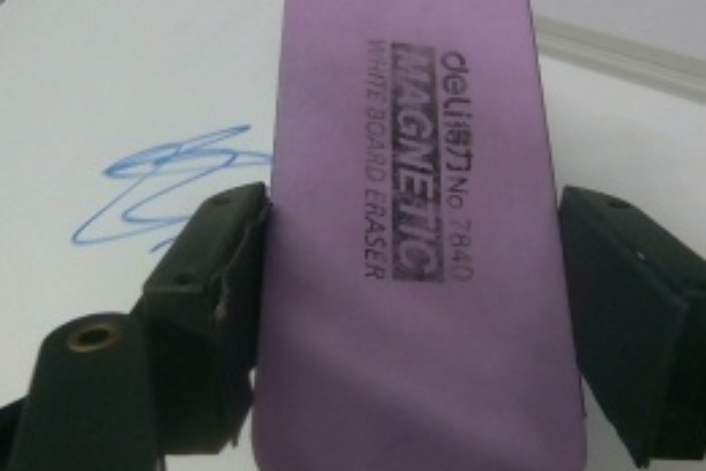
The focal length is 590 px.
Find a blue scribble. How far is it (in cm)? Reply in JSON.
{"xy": [174, 166], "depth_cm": 23.6}
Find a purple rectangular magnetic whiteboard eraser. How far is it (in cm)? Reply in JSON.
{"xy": [420, 388], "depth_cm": 8.4}
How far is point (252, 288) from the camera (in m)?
0.086
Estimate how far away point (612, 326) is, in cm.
8.0
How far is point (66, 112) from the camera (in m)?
0.267
